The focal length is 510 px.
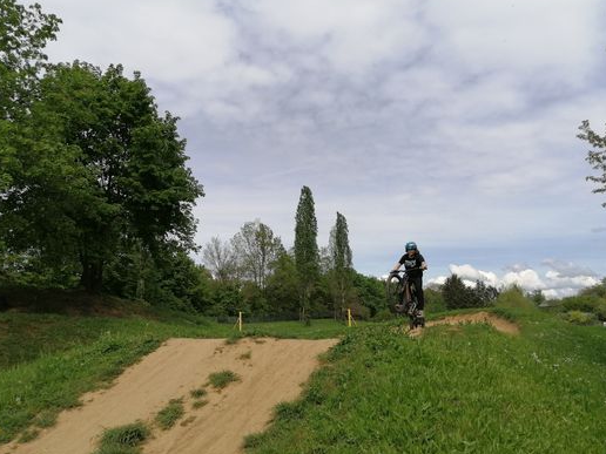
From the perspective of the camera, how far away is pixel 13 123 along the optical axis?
614 inches

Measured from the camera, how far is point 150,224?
24.0m

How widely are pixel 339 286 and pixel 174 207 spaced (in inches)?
1751

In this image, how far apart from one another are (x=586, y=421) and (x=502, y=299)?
47.0 meters

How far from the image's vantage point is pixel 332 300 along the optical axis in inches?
2904

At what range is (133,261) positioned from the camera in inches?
1133

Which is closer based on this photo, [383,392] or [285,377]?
[383,392]

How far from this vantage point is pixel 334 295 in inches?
2623

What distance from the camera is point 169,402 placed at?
870 centimetres

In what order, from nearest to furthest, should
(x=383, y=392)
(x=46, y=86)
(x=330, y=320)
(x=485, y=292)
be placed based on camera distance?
(x=383, y=392) → (x=46, y=86) → (x=330, y=320) → (x=485, y=292)

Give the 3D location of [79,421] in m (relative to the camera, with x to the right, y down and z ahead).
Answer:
(-3.81, 3.32, 8.47)

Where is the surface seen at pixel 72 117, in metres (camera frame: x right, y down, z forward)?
(-9.28, -4.39, 20.15)

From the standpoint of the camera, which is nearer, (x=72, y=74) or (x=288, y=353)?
(x=288, y=353)

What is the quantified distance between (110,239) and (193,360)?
14371 millimetres

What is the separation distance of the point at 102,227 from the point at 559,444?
2100 cm

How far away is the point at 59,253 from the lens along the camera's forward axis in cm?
1976

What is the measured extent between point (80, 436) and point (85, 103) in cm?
1851

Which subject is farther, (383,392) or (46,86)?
(46,86)

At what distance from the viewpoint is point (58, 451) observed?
297 inches

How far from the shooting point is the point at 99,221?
69.9ft

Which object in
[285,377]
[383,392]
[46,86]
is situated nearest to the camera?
[383,392]

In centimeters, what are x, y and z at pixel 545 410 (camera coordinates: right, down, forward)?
(317, 240, 672)

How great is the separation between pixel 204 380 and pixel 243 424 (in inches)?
78.4
